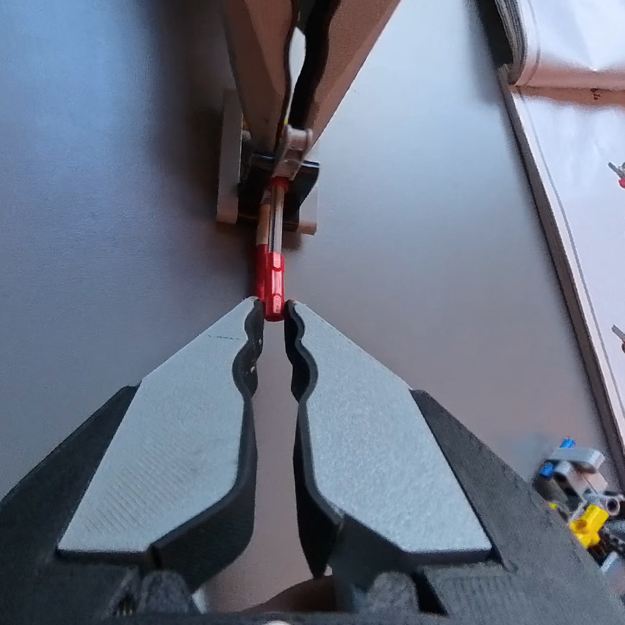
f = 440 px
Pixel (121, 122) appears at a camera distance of 16.7 centimetres.
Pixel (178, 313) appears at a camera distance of 15.8 centimetres.
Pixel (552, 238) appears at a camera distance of 24.9 centimetres.
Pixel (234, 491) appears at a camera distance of 6.9 centimetres.
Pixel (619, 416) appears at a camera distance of 23.2 centimetres.
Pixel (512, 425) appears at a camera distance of 21.0 centimetres.
